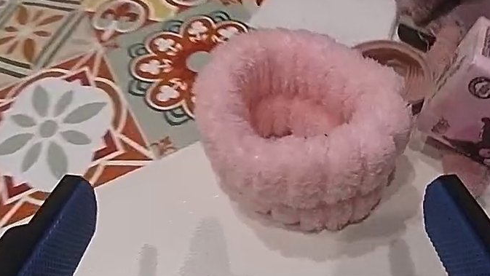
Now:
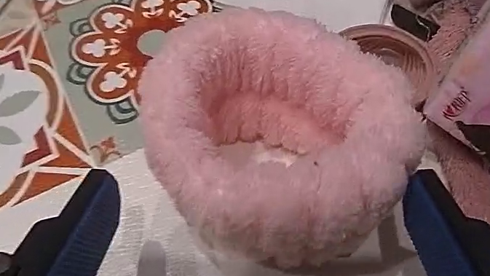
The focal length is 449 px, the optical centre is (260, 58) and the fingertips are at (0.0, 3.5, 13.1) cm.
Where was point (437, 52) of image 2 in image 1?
[434, 60]
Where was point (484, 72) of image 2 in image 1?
[471, 77]
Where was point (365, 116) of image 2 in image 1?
[364, 102]
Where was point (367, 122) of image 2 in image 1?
[365, 106]
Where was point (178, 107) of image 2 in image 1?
[224, 98]
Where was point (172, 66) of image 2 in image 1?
[219, 70]
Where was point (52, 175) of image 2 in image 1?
[119, 167]
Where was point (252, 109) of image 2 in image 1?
[281, 108]
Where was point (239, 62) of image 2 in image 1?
[269, 68]
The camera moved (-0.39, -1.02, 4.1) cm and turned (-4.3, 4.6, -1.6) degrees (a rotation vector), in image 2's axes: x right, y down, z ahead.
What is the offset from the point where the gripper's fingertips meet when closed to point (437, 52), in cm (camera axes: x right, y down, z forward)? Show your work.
In image 1: (434, 60)
Lens distortion: small
Without the rotation = (434, 60) rotated by (4.3, -4.6, 1.6) degrees = (394, 31)
Disparity in x = 394 - 437 = -43 px
Pixels from centre = 394 - 260 = 134 px
Depth = (focal length × move right - pixels from centre × move ahead) / disparity = (449 × (-0.39) - 134 × 4.1) / (-43) = (-175.11 - 549.4) / (-43) = -724.51 / (-43) = 16.8 cm
Right of the camera ≈ 7.0 cm
Down from the camera ≈ -0.2 cm
Offset = (right, down, depth) - fingertips = (7.0, -0.2, 16.8) - (0.0, 3.5, 13.1) = (7.0, -3.7, 3.7) cm
Would closing now pinch that exact spot? no
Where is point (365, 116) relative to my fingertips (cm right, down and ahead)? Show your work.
In image 1: (364, 102)
Lens distortion: small
Without the rotation = (364, 102) rotated by (4.3, -4.6, 1.6) degrees = (325, 70)
Disparity in y = 70 - 116 = -46 px
Pixels from centre = 70 - 58 = 12 px
Depth = (focal length × move down - pixels from centre × move ahead) / disparity = (449 × (-1.02) - 12 × 4.1) / (-46) = (-457.98 - 49.2) / (-46) = -507.18 / (-46) = 11.0 cm
Right of the camera = (x - centre x) × depth / focal length = (365 - 260) × 11.0 / 449 = 2.6 cm
Down from the camera = (y - centre y) × depth / focal length = (116 - 58) × 11.0 / 449 = 1.4 cm
Offset = (right, down, depth) - fingertips = (2.6, 1.4, 11.0) - (0.0, 3.5, 13.1) = (2.6, -2.1, -2.1) cm
Would closing now pinch that exact spot? no
